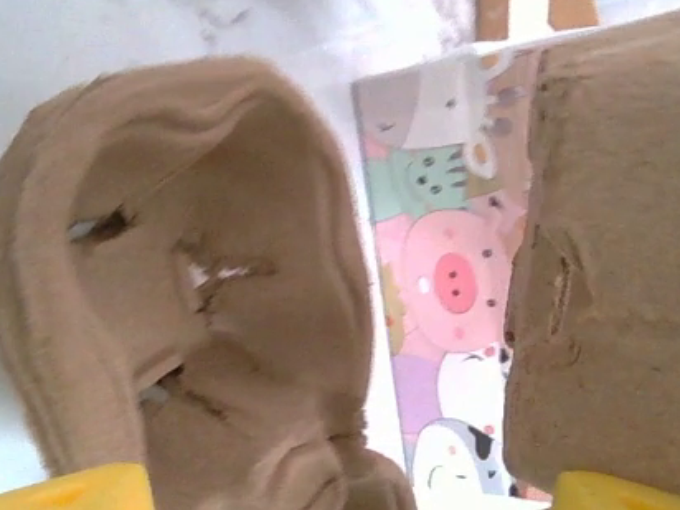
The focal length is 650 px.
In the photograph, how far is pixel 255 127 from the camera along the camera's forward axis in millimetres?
166

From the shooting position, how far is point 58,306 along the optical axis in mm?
101

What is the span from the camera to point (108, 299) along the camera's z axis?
0.508ft

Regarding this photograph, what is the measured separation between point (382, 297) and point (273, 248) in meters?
0.142

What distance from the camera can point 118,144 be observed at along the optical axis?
11.7 centimetres

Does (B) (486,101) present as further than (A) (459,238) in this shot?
No

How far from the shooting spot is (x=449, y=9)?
426 mm

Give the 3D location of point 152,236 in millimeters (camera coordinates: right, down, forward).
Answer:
(-48, -5, 167)

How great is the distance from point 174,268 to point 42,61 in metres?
0.060

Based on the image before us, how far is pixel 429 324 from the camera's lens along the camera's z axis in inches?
12.29

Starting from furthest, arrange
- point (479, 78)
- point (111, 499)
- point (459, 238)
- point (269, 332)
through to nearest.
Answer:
point (459, 238) → point (479, 78) → point (269, 332) → point (111, 499)

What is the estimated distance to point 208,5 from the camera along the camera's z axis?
0.724 ft

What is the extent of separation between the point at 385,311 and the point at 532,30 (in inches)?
12.61

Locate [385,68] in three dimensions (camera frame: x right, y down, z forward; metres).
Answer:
(0.023, -0.095, 0.337)

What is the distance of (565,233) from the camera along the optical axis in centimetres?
8.4

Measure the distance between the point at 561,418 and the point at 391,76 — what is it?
0.762 feet

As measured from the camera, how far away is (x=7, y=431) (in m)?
0.148

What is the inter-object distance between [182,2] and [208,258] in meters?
0.086

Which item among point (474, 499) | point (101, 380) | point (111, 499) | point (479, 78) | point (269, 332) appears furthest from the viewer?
point (474, 499)

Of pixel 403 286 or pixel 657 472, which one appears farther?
pixel 403 286

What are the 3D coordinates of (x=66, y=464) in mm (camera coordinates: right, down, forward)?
(-46, 35, 106)

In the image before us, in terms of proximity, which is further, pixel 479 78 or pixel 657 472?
pixel 479 78

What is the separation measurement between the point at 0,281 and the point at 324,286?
0.097m
